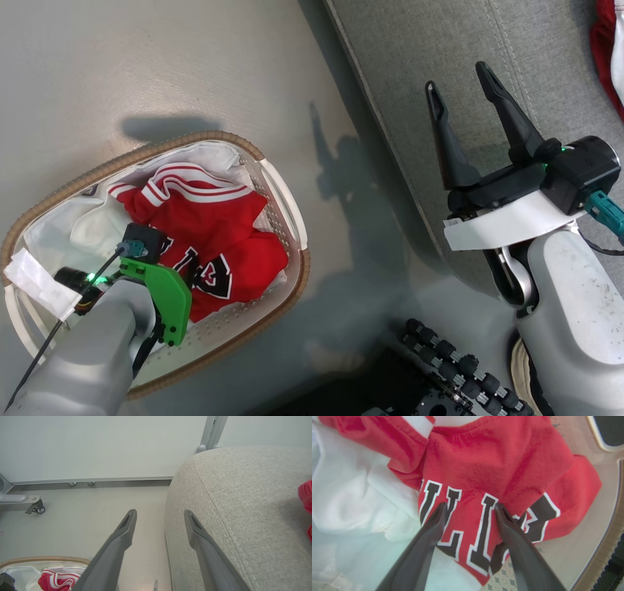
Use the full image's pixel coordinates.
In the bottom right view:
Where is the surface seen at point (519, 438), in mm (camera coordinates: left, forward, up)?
(-38, 88, 45)

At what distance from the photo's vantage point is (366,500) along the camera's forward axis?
0.114m

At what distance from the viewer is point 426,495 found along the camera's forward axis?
0.339 feet

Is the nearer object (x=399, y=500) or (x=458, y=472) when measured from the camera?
(x=458, y=472)

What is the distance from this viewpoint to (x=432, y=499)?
0.337 ft

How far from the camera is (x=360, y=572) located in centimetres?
11.2

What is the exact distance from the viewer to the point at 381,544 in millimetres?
128

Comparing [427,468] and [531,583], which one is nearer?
[531,583]

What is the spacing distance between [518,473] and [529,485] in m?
0.013

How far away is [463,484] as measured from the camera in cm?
10.0

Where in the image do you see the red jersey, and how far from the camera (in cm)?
(482,464), 9.2 cm

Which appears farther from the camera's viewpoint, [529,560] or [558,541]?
[558,541]

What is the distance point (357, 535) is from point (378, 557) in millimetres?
32

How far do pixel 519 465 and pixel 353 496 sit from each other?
14.9 cm

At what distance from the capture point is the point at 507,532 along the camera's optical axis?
0.257 feet

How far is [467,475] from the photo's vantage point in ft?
0.319

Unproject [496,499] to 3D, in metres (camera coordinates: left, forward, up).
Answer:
(-0.024, 0.103, -0.001)

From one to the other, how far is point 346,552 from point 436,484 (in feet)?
0.362
